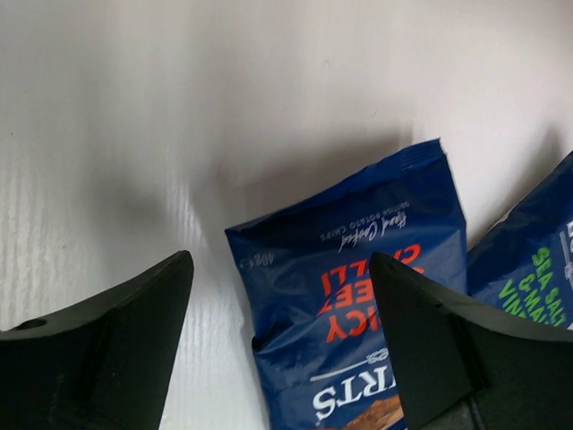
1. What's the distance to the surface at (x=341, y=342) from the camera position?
about 18.0 cm
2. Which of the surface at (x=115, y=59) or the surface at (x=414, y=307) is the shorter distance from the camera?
the surface at (x=414, y=307)
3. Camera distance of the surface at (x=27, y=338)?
about 6.0 cm
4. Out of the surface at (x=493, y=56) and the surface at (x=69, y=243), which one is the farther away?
the surface at (x=493, y=56)
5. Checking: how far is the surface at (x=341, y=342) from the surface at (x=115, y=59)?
about 16.8 cm
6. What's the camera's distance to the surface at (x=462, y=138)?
about 23.4 cm
